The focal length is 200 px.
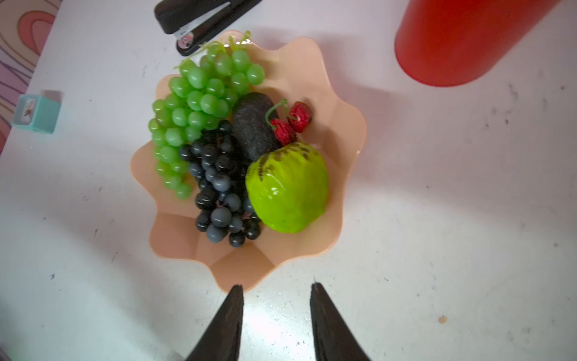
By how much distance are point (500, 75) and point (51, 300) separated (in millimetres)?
677

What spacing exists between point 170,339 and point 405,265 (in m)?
0.30

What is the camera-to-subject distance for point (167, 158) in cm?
21.7

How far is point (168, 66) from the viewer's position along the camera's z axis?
1.102 feet

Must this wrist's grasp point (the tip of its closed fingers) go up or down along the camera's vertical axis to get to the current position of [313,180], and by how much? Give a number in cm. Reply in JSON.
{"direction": "up", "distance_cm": 5.0}

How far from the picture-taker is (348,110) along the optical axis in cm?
18.5

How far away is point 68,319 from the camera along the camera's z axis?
314 mm

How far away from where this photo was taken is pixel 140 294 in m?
0.29

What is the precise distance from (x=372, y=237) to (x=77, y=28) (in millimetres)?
656

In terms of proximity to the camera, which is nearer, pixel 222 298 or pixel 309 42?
pixel 309 42

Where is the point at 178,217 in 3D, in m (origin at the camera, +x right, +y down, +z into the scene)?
(-0.117, 0.041, 0.240)

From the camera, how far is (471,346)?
186 millimetres

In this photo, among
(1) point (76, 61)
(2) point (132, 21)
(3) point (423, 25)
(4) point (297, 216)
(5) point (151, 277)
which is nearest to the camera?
(4) point (297, 216)

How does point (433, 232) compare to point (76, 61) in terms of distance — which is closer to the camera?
point (433, 232)

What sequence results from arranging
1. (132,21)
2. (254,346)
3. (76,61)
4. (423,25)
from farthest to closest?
(76,61) > (132,21) > (254,346) > (423,25)

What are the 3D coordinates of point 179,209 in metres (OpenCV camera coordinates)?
(-0.118, 0.033, 0.245)

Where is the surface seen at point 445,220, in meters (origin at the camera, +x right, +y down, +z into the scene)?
(0.171, 0.038, 0.205)

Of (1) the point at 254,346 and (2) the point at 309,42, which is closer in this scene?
(2) the point at 309,42

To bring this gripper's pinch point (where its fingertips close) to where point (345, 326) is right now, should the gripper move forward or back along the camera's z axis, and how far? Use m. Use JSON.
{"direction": "back", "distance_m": 0.027}

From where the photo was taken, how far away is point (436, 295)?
19.8 cm

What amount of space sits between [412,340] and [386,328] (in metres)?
0.02

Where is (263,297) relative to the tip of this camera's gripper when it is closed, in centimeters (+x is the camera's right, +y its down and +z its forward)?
(-1.6, 8.1, 14.7)

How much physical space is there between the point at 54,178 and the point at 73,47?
25.5 centimetres

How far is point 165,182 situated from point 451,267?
0.31 m

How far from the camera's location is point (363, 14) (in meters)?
0.26

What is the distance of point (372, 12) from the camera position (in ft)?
0.85

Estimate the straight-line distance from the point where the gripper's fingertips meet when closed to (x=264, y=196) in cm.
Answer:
7.5
